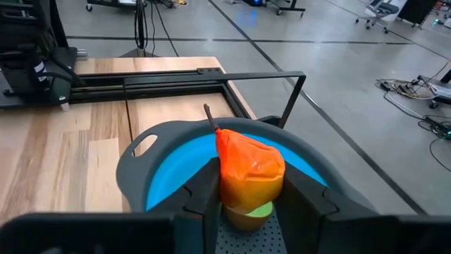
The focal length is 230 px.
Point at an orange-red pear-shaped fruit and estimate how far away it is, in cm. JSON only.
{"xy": [248, 169], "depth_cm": 8.3}
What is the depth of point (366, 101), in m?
2.412
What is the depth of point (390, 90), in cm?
272.2
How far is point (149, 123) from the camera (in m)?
0.427
